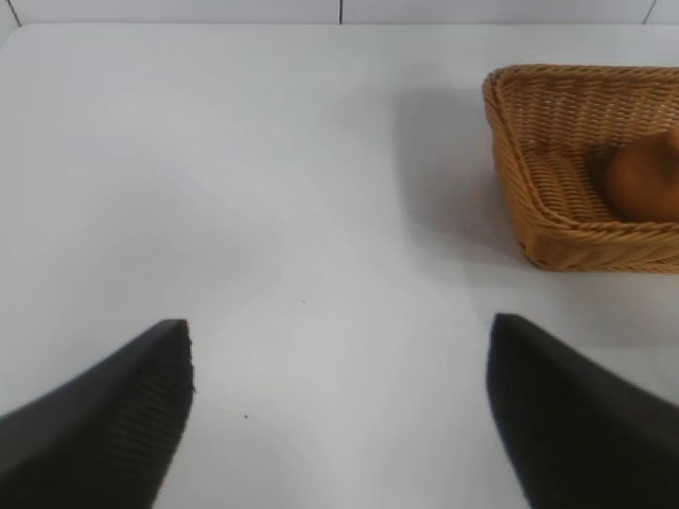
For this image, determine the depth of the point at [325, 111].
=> Around 55.5 centimetres
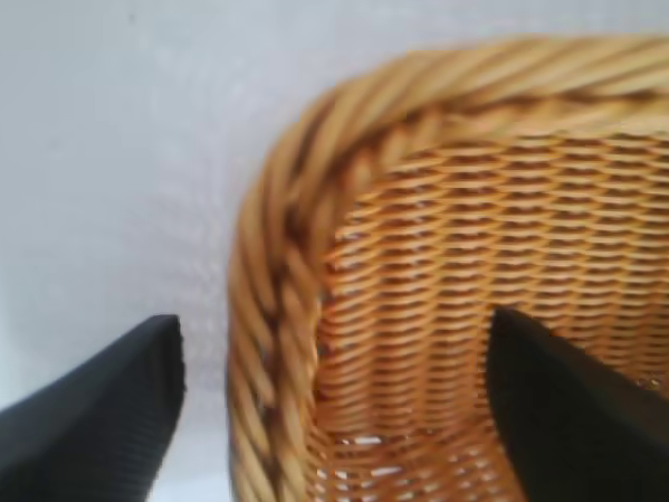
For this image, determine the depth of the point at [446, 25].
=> Around 17.2 centimetres
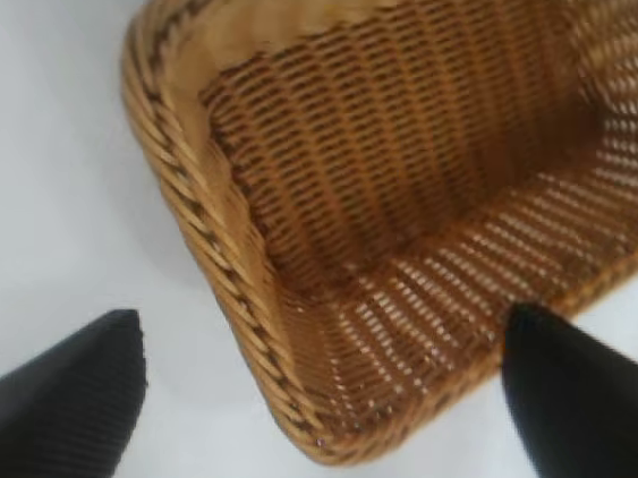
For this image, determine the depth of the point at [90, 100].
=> Around 24.7 centimetres
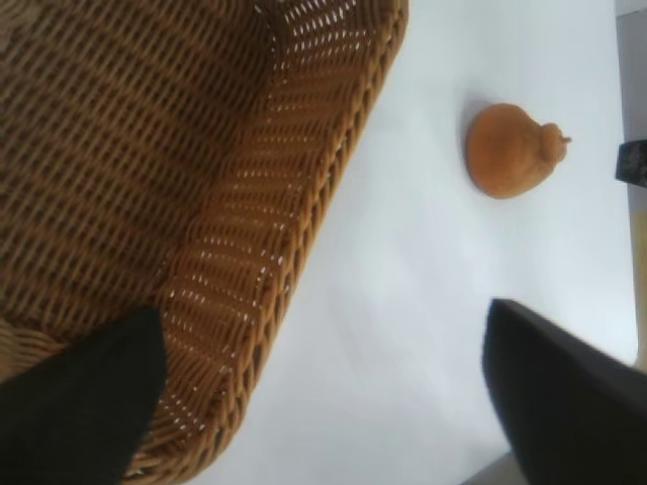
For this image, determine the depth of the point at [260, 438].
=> Around 34.3 centimetres
